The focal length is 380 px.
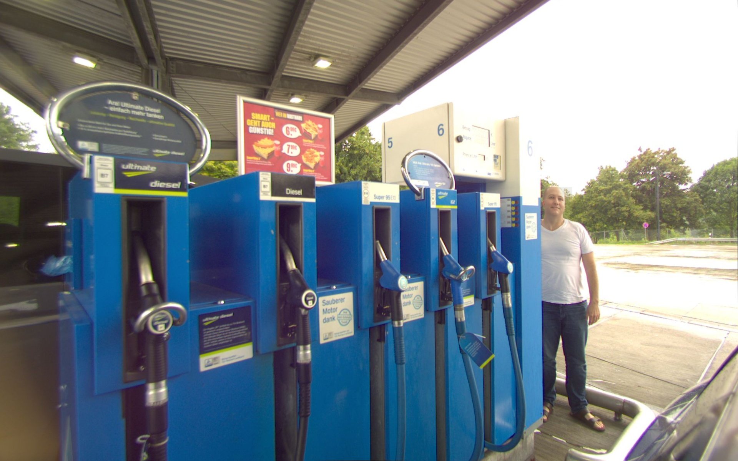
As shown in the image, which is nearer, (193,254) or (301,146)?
(301,146)

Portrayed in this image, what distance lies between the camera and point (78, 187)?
6.14 feet

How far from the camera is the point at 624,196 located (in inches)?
1890

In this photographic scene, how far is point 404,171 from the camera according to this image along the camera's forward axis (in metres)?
1.76

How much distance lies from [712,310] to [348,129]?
846 centimetres

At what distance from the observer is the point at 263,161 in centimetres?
138

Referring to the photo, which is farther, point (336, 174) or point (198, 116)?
point (336, 174)

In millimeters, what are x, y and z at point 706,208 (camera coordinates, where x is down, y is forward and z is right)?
(-2104, 47147, 42300)

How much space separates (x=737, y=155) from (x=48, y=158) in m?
69.6

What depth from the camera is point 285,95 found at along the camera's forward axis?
131 cm

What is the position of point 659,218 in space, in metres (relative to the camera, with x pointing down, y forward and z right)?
(-0.92, 49.28, 38.10)

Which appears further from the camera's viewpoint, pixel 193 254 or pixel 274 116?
pixel 193 254

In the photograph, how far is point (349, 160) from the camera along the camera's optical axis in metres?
1.68

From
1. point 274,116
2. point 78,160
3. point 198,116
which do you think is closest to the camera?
point 198,116

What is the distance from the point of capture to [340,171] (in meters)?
1.67

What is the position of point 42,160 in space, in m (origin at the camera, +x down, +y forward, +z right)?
(-0.32, 1.91, -1.61)

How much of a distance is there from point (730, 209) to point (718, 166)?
7.56m

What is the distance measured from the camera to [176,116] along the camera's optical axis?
1047mm

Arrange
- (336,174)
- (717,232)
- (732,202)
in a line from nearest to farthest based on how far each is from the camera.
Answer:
(336,174), (732,202), (717,232)

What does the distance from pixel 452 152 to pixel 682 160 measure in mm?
61666

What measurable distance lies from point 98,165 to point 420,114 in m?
1.75

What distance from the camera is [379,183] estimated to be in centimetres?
157

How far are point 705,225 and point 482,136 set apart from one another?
6263cm
